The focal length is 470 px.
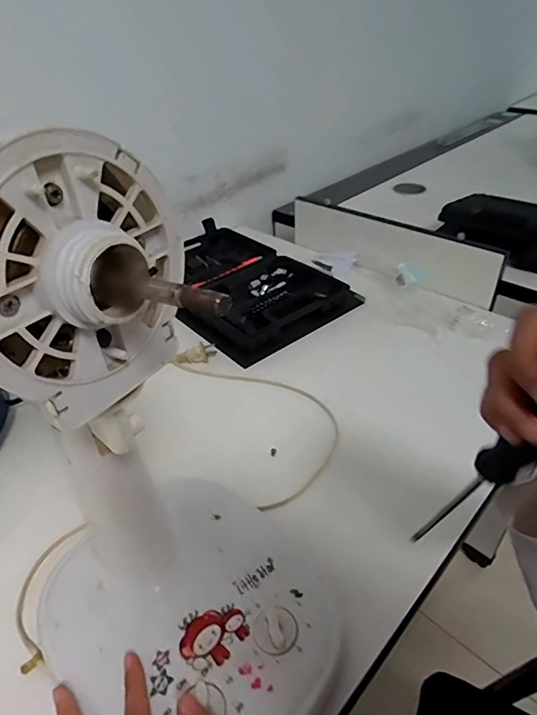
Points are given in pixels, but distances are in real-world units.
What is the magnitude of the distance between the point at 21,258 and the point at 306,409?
1.428 feet

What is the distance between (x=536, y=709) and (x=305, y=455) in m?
0.418

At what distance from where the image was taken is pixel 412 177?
1.161 metres

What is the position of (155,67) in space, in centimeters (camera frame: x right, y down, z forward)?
(-20.0, -51.4, 83.1)

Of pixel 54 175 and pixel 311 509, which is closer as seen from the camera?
pixel 54 175

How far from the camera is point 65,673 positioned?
0.320m

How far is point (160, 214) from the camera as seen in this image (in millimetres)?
206

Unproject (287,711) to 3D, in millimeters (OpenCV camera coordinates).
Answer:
(12, 224, 296)

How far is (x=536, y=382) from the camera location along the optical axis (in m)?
0.196

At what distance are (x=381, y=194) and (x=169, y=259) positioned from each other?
1058 millimetres

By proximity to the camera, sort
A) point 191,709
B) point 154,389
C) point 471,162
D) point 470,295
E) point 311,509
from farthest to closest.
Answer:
point 471,162
point 470,295
point 154,389
point 311,509
point 191,709

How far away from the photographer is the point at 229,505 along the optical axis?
1.357 feet

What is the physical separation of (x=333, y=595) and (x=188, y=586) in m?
0.110

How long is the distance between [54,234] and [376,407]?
42.5 cm

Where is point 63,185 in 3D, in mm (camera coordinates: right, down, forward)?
(-76, -64, 173)

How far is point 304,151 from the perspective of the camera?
137.8 cm

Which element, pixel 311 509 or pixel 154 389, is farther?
pixel 154 389

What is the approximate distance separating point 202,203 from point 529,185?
0.851 m

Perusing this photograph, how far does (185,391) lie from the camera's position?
59.9 cm

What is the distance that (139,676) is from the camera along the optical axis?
0.305 m

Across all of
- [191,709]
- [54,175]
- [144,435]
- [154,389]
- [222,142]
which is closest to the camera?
[54,175]

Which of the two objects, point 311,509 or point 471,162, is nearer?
point 311,509

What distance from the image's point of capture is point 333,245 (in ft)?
2.844
